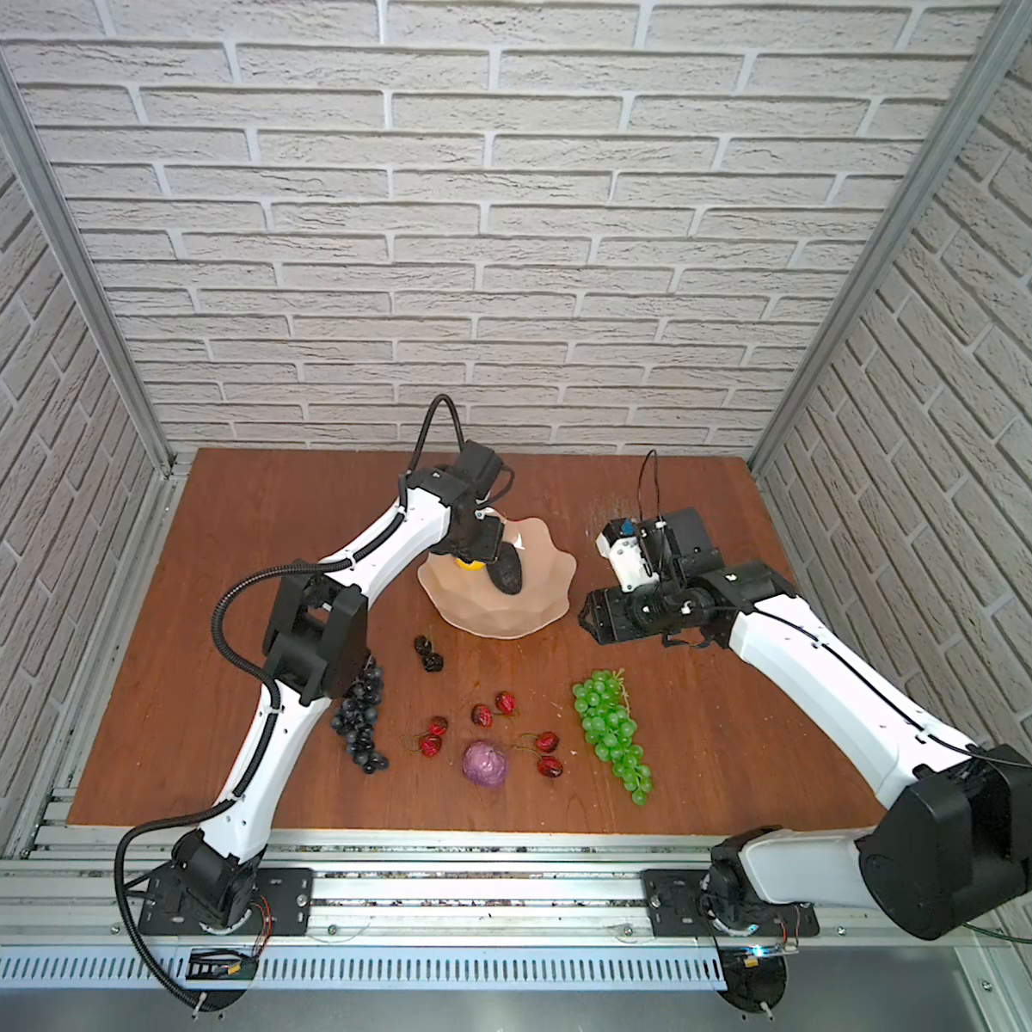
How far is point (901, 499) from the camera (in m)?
0.90
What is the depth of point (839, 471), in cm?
104.2
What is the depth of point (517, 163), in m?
0.86
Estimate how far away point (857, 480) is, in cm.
99.7
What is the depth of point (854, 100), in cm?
80.6
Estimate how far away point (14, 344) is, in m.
0.82
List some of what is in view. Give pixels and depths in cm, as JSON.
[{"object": "purple fake fig", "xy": [485, 764], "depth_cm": 81.9}, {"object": "green grape bunch", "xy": [603, 700], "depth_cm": 88.4}, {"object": "black cherry pair", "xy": [431, 662], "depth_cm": 94.1}]
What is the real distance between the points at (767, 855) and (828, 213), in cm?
88.1
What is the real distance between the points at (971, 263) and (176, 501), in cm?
126.9
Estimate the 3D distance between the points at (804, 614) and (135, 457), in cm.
110.7
